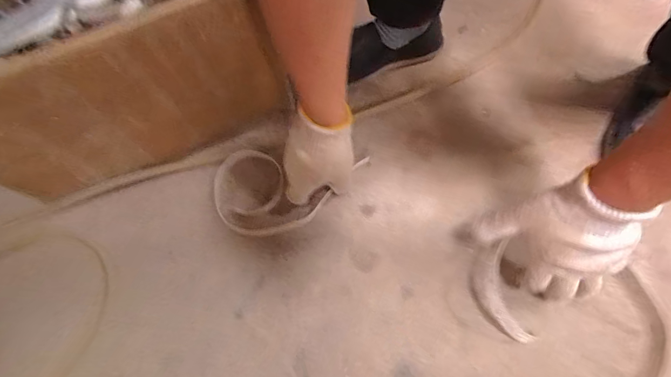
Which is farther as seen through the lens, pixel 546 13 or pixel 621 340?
pixel 546 13

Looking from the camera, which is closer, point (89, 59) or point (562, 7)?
point (89, 59)

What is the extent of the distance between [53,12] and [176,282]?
0.393 metres

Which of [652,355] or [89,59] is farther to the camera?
[652,355]

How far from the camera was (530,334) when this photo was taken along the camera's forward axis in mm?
411

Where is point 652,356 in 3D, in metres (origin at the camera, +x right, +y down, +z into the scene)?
(0.371, 0.196, 0.404)

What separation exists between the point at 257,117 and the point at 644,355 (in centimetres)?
58.7

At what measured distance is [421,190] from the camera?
0.515 m

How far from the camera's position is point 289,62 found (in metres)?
0.348

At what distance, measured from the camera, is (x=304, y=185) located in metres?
0.468

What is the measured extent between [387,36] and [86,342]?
59.4cm

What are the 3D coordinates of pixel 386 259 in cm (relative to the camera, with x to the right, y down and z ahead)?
(7.2, 10.0, 48.7)

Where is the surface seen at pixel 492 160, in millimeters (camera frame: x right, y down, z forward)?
(241, -43, 530)

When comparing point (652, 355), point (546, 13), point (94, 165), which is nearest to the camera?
point (652, 355)

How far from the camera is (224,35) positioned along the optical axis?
0.403 meters

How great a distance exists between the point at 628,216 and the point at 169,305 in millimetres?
535

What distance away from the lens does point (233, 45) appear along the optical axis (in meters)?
0.420

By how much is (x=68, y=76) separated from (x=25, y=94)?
4.3 centimetres

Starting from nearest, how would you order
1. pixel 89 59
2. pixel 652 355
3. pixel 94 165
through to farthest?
pixel 89 59
pixel 652 355
pixel 94 165

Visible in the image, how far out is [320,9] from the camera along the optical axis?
302 mm

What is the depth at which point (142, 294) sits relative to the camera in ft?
1.573

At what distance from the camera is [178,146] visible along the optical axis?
514 mm

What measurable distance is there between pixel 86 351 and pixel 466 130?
61.6 centimetres
